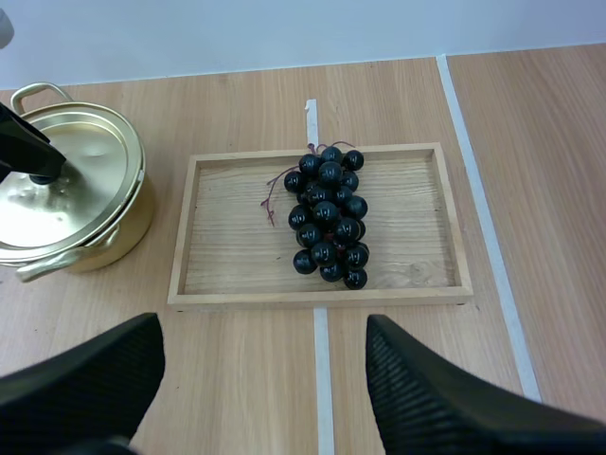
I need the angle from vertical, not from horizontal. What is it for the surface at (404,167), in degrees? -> 89 deg
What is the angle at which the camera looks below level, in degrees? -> 63 deg
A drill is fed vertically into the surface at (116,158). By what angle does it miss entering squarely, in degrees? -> 5 deg
